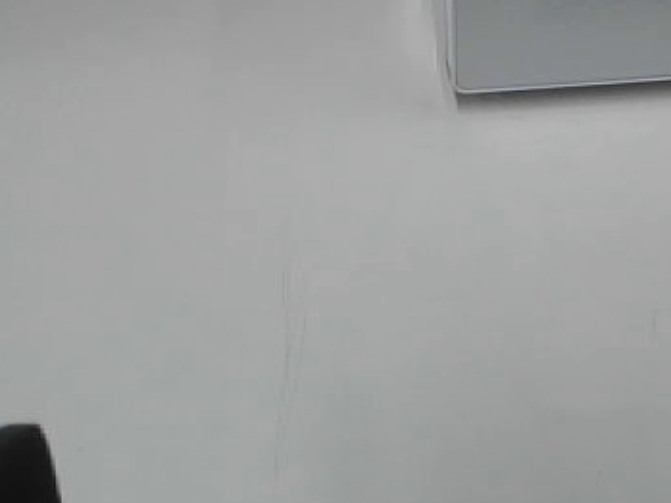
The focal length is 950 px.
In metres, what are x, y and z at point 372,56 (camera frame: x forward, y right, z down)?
(0.577, 0.022, -0.119)

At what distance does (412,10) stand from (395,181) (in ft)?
0.500

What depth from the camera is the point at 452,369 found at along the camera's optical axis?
1.396 ft

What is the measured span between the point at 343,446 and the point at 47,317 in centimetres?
16.3

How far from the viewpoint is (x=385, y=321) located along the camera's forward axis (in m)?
0.447

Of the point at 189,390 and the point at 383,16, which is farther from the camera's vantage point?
the point at 383,16

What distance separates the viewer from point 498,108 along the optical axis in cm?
53.3

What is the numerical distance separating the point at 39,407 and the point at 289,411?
0.366 feet

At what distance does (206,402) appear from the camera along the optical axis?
43.1 cm

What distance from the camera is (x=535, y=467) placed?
1.276 ft

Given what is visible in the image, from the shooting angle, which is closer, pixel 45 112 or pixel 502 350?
pixel 502 350

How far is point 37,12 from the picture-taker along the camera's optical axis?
64.2cm

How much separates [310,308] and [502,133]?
0.152 meters

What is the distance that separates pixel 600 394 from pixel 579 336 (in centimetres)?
3.1

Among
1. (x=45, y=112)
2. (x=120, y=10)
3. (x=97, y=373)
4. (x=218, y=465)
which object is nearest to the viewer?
(x=218, y=465)

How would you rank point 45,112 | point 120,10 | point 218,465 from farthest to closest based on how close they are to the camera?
point 120,10 → point 45,112 → point 218,465

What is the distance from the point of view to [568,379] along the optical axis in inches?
16.31

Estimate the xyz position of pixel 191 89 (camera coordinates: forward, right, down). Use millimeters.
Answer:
(574, -84, -96)

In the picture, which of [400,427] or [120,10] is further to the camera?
[120,10]

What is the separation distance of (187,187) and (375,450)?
0.193 meters

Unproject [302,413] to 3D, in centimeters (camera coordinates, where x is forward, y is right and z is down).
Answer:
(42.1, -1.4, 7.1)

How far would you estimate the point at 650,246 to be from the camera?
0.455 m

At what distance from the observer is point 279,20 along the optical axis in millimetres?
610
